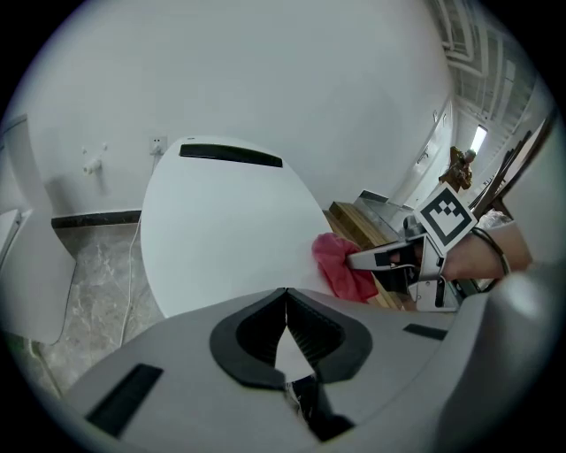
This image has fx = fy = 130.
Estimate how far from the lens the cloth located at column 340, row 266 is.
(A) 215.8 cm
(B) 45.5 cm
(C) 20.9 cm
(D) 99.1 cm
(C)

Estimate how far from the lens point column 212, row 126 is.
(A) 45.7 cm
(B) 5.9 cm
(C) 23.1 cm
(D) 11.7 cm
(A)

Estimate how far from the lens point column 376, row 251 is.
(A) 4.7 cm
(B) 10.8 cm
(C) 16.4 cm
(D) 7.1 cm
(C)

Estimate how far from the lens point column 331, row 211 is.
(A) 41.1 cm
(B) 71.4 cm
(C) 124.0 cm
(C)

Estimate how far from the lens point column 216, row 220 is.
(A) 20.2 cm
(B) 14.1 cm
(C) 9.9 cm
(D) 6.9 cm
(A)

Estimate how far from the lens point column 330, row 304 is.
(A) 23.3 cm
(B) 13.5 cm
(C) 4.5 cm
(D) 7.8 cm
(D)

